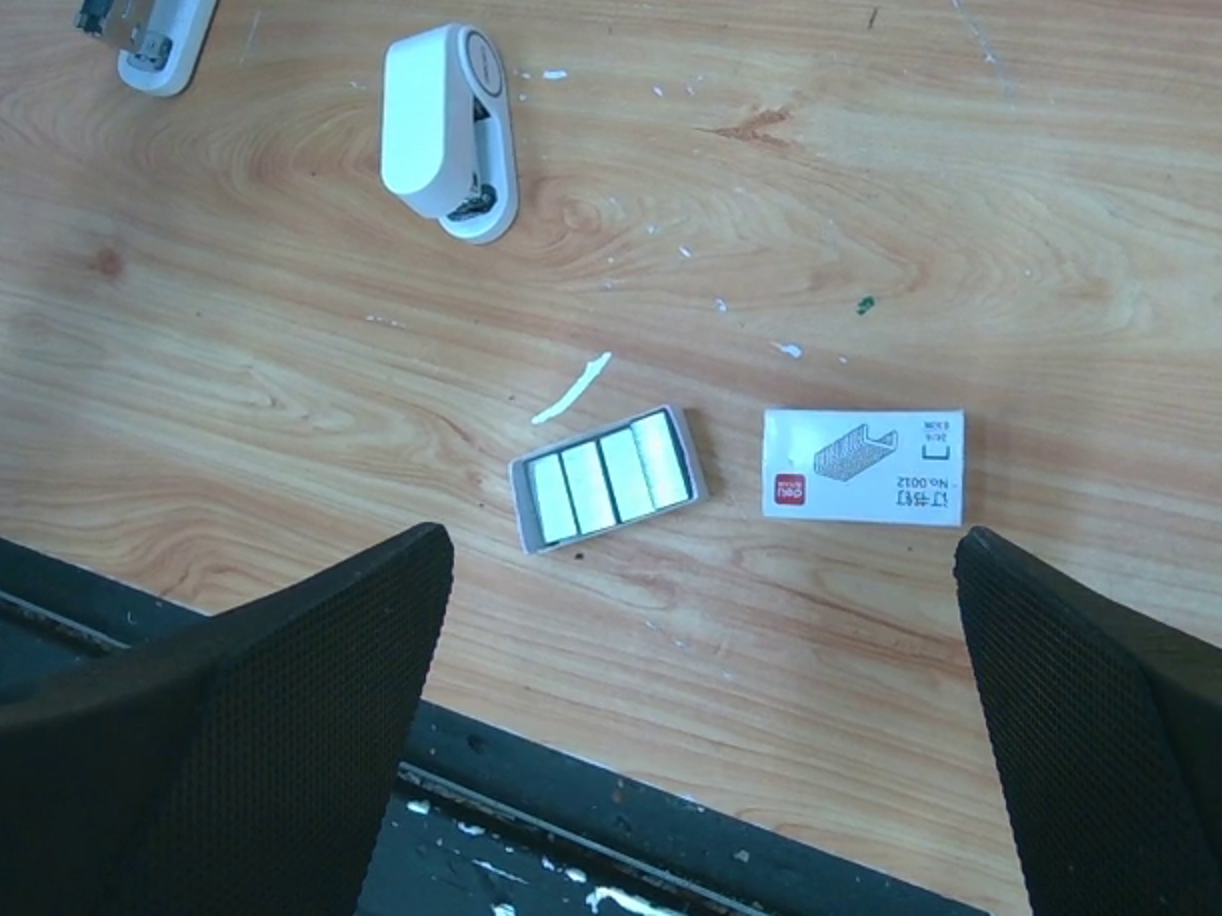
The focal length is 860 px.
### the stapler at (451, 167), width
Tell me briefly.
I'd estimate 42 millimetres.

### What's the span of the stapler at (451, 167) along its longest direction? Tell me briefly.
I make the stapler at (451, 167) about 62 millimetres.

